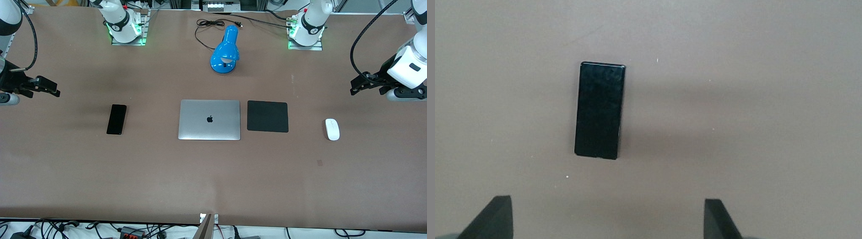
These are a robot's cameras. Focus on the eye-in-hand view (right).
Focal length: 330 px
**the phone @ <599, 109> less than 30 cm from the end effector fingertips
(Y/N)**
N.

